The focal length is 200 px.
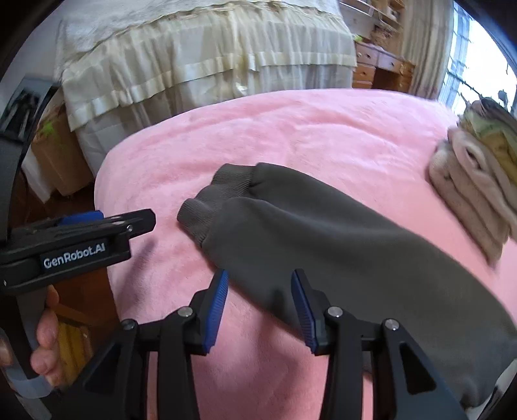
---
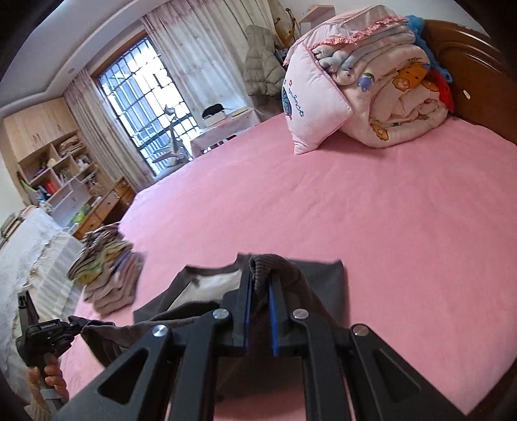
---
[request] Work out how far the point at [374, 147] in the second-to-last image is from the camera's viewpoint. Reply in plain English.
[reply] The estimated depth of the point at [374, 147] in the second-to-last image from the camera is 27.2 cm.
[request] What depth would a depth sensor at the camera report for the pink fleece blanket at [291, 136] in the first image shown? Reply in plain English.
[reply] The depth of the pink fleece blanket at [291, 136] in the first image shown is 26.8 cm.
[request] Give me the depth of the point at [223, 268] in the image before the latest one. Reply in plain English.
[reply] The point at [223, 268] in the image before the latest one appears at a camera distance of 15.8 cm.
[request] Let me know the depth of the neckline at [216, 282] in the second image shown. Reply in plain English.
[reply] The distance from the camera to the neckline at [216, 282] in the second image shown is 42.8 cm.
